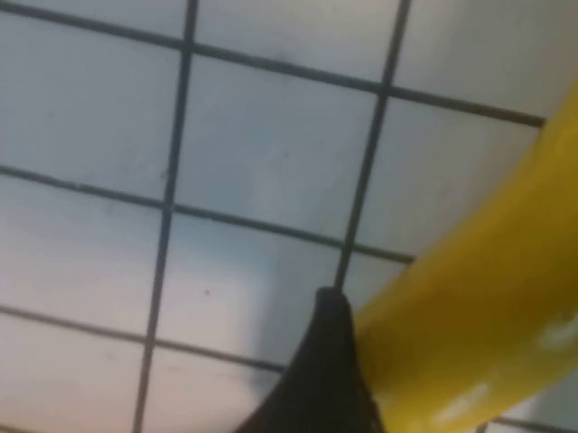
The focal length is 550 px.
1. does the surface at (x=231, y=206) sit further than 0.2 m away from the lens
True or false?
false
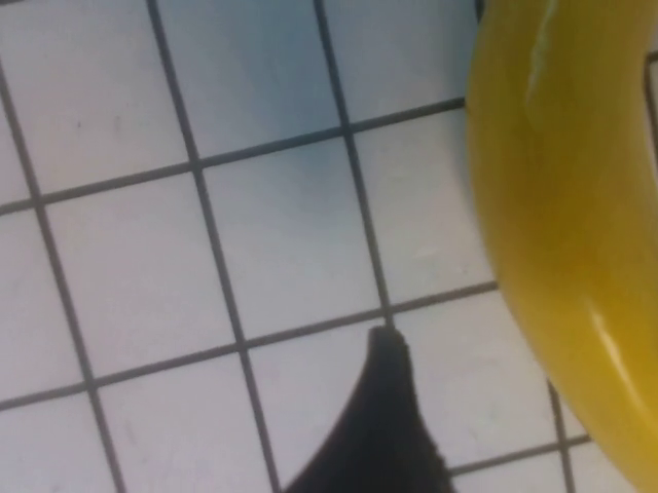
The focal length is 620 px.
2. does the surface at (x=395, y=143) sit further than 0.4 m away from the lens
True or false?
false
